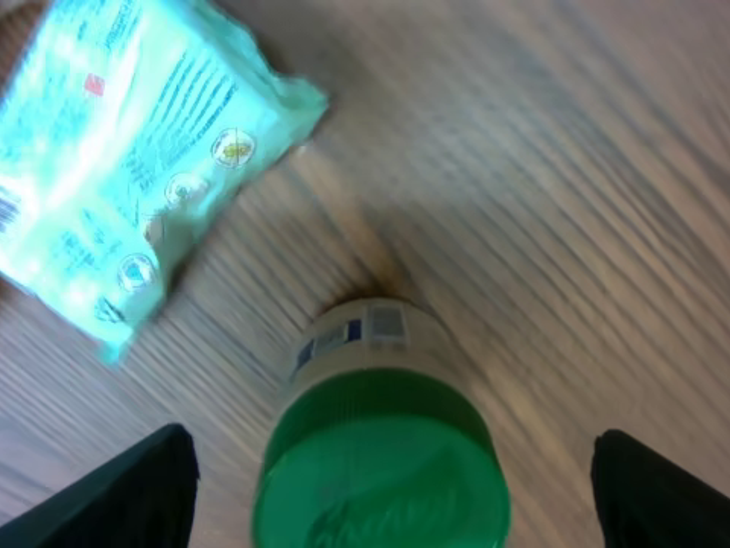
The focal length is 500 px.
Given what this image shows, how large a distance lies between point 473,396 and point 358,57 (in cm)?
14.1

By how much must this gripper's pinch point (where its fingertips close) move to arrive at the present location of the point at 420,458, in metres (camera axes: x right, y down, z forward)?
(0.005, 0.007, 0.015)

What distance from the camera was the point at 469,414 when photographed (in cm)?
12.2

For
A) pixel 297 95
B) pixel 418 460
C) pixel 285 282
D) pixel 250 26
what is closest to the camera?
pixel 418 460

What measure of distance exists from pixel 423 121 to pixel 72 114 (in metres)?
0.11

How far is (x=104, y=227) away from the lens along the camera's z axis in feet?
0.53

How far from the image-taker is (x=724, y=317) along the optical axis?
0.650 feet

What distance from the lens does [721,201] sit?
184mm

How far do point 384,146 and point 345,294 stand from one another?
5.8cm

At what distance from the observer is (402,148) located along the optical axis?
0.18 m

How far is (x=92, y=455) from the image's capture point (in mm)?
213

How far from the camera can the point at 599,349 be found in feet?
0.66

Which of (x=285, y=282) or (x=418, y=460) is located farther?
(x=285, y=282)

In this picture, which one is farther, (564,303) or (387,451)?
(564,303)

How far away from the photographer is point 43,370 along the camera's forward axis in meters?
0.20

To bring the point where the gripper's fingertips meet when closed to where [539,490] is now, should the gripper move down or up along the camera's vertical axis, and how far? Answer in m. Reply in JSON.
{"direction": "down", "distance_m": 0.066}

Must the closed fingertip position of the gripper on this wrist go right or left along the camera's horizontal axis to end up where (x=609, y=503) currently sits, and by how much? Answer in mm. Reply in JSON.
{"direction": "right", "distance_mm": 37}

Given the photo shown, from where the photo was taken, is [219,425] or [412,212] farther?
[219,425]

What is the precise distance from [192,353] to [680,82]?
212 mm

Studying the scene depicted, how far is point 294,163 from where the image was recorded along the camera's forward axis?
7.03 inches

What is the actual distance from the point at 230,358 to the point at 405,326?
0.08 metres

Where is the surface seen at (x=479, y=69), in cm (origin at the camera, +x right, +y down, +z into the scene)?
(4.0, -7.2, 17.0)

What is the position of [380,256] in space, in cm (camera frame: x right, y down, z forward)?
(0.7, -0.7, 18.9)

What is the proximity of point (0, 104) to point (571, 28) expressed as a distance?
7.09 inches

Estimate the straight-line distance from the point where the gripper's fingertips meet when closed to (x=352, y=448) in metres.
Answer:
0.02

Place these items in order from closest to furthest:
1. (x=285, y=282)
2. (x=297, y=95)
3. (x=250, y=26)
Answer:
1. (x=297, y=95)
2. (x=250, y=26)
3. (x=285, y=282)

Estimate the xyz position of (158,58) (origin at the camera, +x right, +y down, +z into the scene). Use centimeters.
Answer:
(-5.5, -5.8, 13.7)
